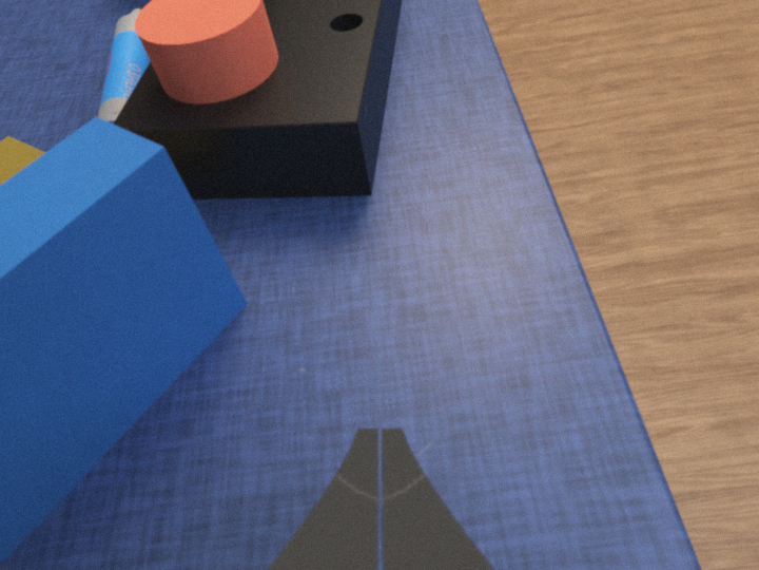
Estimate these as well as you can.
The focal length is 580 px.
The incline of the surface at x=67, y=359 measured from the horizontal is 90°.
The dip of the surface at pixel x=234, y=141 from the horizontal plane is 90°.
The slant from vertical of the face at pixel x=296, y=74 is 90°.
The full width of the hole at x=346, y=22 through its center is 14 mm.
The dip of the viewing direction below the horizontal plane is 52°.
